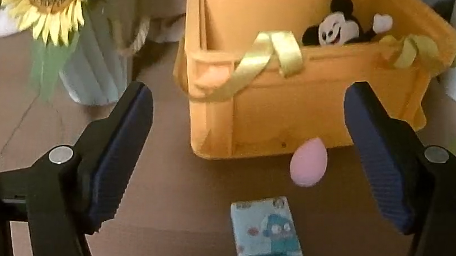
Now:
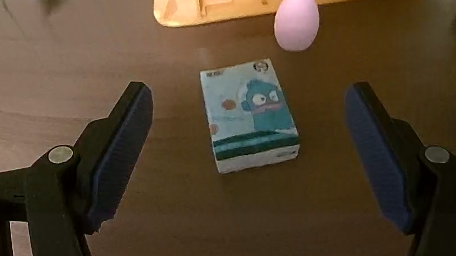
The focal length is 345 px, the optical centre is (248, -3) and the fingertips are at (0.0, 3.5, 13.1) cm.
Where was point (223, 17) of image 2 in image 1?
[249, 154]
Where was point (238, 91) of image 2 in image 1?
[261, 222]
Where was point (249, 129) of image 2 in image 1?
[267, 250]
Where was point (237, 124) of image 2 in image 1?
[259, 246]
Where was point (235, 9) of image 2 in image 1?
[260, 149]
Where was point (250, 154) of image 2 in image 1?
out of view
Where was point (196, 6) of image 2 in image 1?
[228, 146]
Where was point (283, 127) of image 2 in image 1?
[292, 250]
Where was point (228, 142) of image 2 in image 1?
out of view
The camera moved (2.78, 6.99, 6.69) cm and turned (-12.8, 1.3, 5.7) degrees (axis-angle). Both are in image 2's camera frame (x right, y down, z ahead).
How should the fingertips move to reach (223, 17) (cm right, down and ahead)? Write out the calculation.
Same point in image 1: (249, 154)
Lens distortion: too large to triangulate
Depth by eye ≈ 30.2 cm
Right of the camera = (x - centre x) × depth / focal length = (223 - 248) × 30.2 / 345 = -2.2 cm
Down from the camera = (y - centre y) × depth / focal length = (17 - (-3)) × 30.2 / 345 = 1.8 cm
Offset = (right, down, depth) - fingertips = (-2.2, 1.8, 30.2) - (0.0, 3.5, 13.1) = (-2.2, -1.7, 17.1) cm
Is that point where the fingertips would close? no
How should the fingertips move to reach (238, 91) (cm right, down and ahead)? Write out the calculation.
Same point in image 1: (261, 222)
Lens distortion: too large to triangulate
Depth by eye ≈ 22.2 cm
Right of the camera ≈ -0.6 cm
Down from the camera ≈ 6.2 cm
Offset = (right, down, depth) - fingertips = (-0.6, 6.2, 22.2) - (0.0, 3.5, 13.1) = (-0.6, 2.7, 9.1) cm
Is that point where the fingertips would close? no
